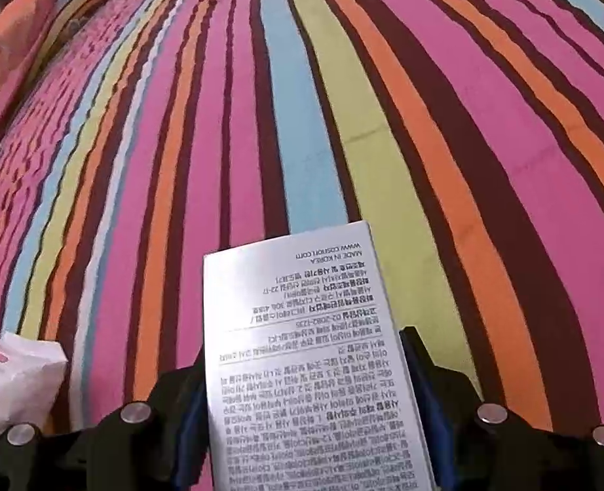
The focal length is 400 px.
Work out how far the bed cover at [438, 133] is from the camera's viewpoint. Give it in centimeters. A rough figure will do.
21 centimeters
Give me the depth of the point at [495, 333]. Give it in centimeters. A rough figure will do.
15 centimeters
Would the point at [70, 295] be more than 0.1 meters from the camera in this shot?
yes
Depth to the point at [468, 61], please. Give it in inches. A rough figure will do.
9 inches
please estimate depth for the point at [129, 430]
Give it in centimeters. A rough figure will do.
7 centimeters
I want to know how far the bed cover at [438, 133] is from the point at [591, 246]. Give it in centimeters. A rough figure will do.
11 centimeters
